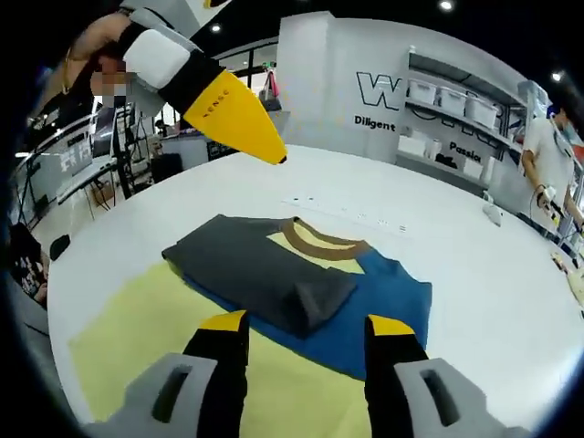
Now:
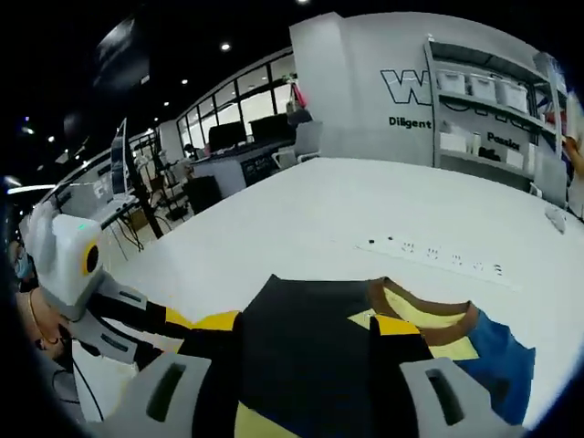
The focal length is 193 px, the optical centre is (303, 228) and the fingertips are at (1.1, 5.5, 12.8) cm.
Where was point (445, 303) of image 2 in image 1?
[341, 238]
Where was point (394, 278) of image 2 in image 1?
[305, 220]
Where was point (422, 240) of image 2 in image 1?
[338, 201]
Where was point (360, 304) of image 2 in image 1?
[276, 229]
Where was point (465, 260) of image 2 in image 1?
[372, 218]
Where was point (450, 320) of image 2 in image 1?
[340, 247]
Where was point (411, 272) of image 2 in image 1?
[323, 220]
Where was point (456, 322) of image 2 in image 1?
[346, 249]
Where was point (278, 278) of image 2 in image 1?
[224, 216]
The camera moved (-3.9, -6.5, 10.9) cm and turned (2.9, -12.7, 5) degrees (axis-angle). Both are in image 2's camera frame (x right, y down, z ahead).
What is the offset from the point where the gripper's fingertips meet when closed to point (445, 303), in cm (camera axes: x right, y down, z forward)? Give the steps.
Match in image 1: (341, 238)
Lens distortion: too large to triangulate
Depth by eye: about 16.7 cm
Right of the camera: about 16.7 cm
Down from the camera: about 8.8 cm
Offset = (right, down, depth) - fingertips = (16.7, 8.8, 16.7) - (1.1, 5.5, 12.8) = (15.6, 3.3, 3.9) cm
Is that point where the fingertips would close? no
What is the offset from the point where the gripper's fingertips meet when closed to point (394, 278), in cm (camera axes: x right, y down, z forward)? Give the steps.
Match in image 1: (305, 220)
Lens distortion: too large to triangulate
Depth by eye: about 22.2 cm
Right of the camera: about 11.8 cm
Down from the camera: about 6.5 cm
Offset = (right, down, depth) - fingertips = (11.8, 6.5, 22.2) - (1.1, 5.5, 12.8) = (10.7, 1.0, 9.4) cm
Is that point where the fingertips would close? no
